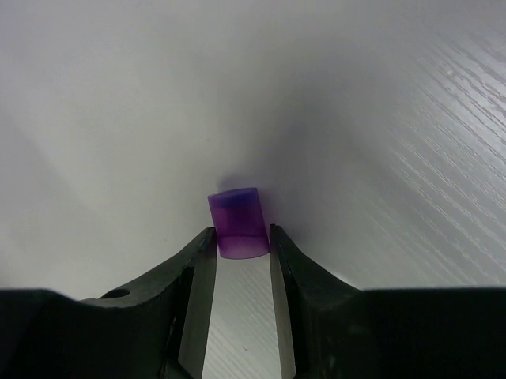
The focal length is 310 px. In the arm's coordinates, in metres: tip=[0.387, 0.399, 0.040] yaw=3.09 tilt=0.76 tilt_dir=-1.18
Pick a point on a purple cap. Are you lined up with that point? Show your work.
Purple cap: at (236, 209)
Where the gripper would land if it went straight down: (243, 232)
Error right in the image ≈ 0.000 m
Error up in the image ≈ 0.014 m
Image right, in the arm's axes = (cos(yaw), sin(yaw)) = (cos(3.09), sin(3.09)) = (-0.999, 0.052)
Image up, in the arm's axes = (-sin(yaw), cos(yaw)) = (-0.052, -0.999)
Move = error right × image right + error up × image up = 0.000 × (-0.999, 0.052) + 0.014 × (-0.052, -0.999) = (-0.001, -0.014) m
Target = tip + move = (0.387, 0.399) + (-0.001, -0.014) = (0.386, 0.385) m
Distance to move = √((-0.001)² + (-0.014)²) = 0.014 m
Lined up (within 0.02 m)? 0.014 < 0.02, so yes
